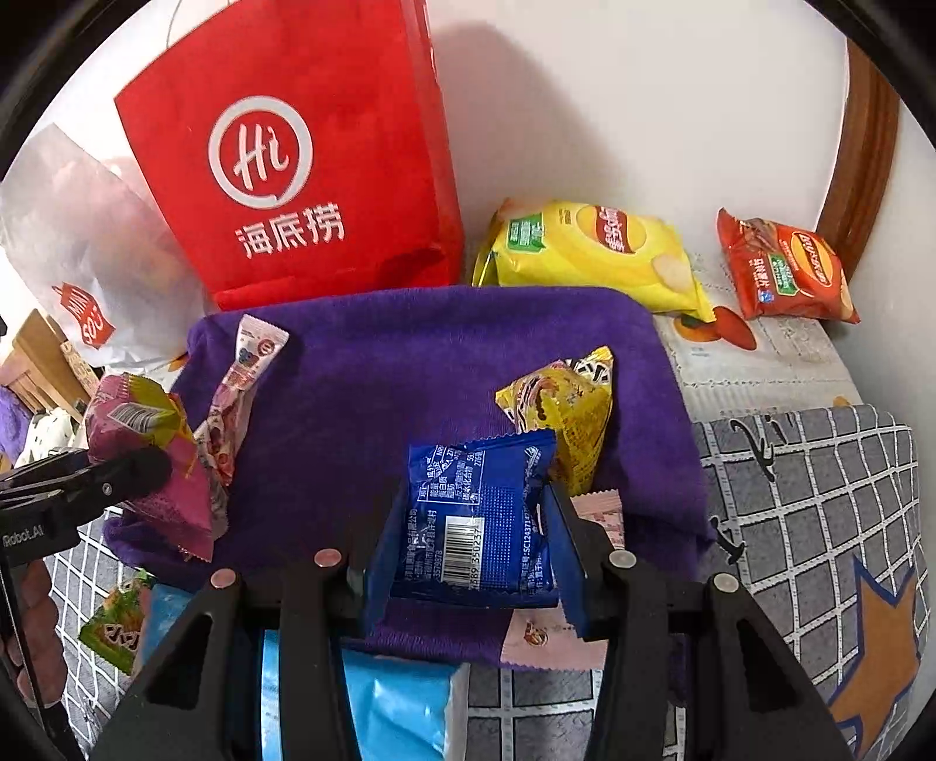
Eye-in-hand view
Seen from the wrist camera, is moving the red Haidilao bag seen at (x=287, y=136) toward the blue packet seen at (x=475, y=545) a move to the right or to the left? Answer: right
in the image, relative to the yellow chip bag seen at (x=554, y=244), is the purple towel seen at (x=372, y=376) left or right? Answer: left
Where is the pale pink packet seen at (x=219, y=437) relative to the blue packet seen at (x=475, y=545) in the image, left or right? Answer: left
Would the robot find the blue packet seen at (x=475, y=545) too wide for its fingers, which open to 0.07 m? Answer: no
